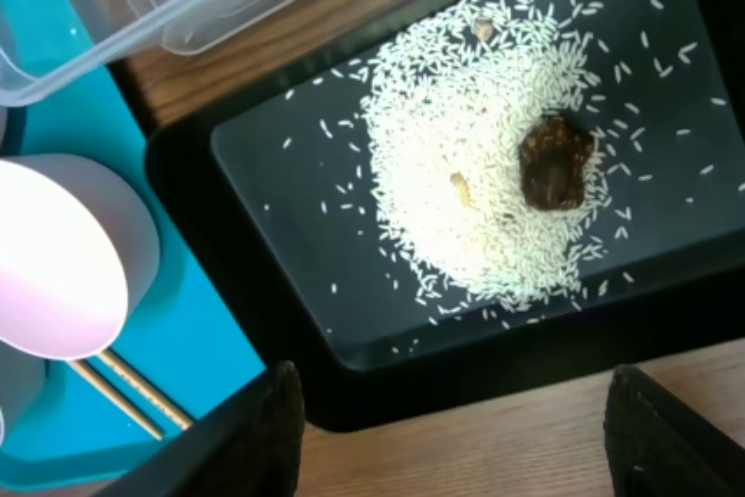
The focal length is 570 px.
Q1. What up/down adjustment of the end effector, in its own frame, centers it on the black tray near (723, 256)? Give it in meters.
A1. down: 0.07 metres

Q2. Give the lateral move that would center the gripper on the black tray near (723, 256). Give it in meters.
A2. right: 0.13 metres

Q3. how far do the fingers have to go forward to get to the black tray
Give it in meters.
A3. 0.16 metres

